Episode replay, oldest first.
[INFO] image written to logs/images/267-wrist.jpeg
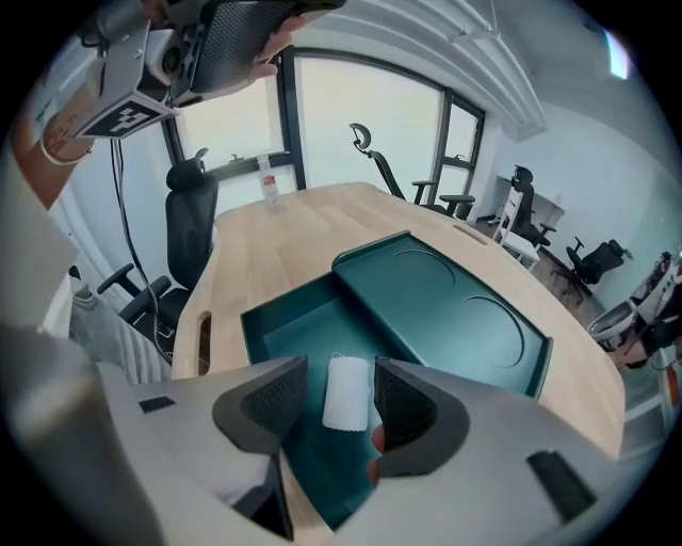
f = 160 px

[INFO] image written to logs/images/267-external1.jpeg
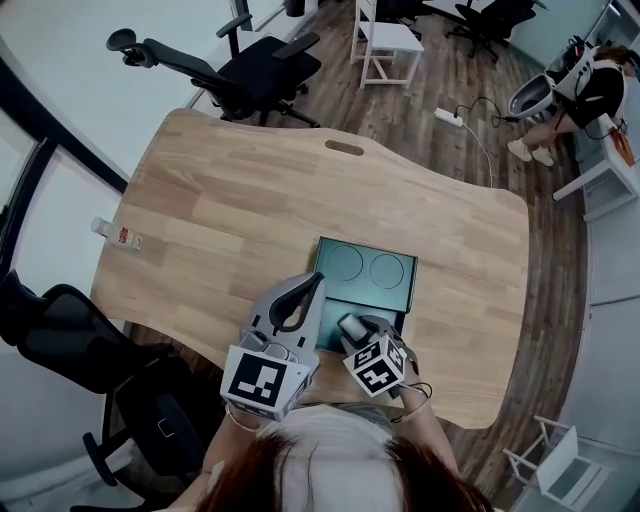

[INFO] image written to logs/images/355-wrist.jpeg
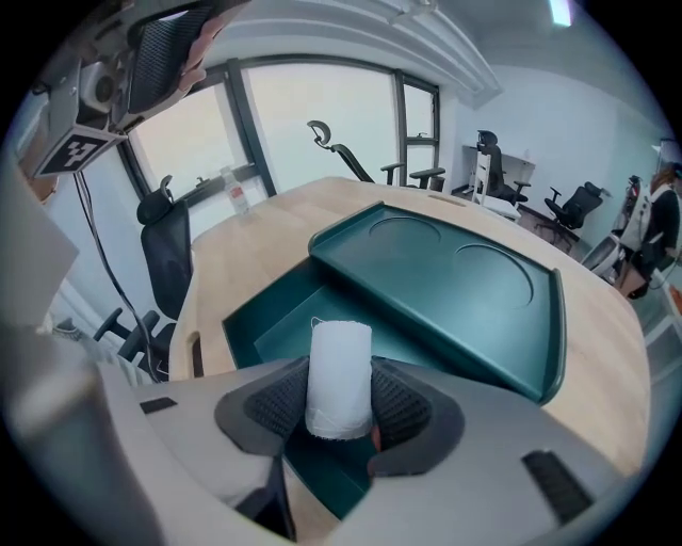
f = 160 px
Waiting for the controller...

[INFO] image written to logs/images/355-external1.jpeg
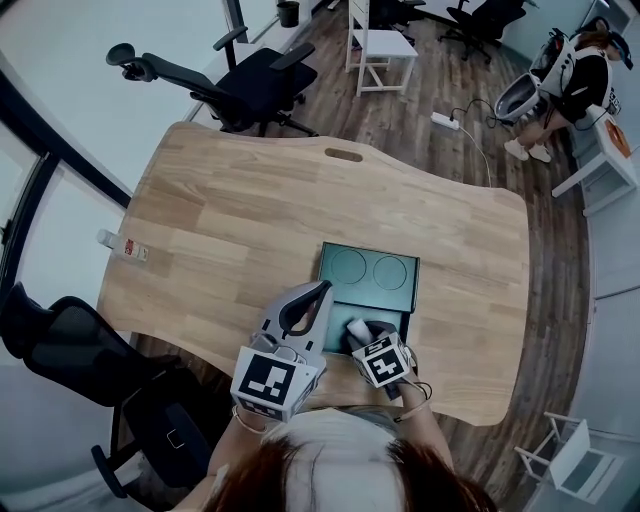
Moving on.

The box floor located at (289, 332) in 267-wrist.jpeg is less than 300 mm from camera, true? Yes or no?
yes
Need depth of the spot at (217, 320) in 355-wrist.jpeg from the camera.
Its depth is about 216 mm.
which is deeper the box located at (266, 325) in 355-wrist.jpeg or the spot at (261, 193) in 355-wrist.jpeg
the spot at (261, 193) in 355-wrist.jpeg
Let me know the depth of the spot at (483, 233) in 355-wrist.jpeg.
The depth is 272 mm.
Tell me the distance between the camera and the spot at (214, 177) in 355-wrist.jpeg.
Close to 863 mm.
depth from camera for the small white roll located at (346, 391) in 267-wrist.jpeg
I'd estimate 126 mm.
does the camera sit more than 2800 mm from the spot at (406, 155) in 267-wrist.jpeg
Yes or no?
no
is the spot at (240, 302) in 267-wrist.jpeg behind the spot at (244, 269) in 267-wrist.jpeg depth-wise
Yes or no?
no
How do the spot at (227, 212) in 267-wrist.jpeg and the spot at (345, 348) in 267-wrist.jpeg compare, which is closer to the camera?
Looks like the spot at (345, 348) in 267-wrist.jpeg.
